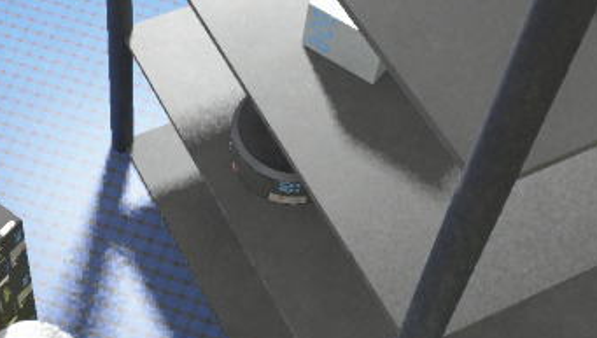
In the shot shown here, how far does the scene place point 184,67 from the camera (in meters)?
0.850

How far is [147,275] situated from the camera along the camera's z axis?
923 mm

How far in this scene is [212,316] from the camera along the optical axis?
0.911 m

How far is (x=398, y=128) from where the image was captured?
656mm

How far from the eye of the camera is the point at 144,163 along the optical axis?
3.198ft

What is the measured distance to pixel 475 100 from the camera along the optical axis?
484 mm
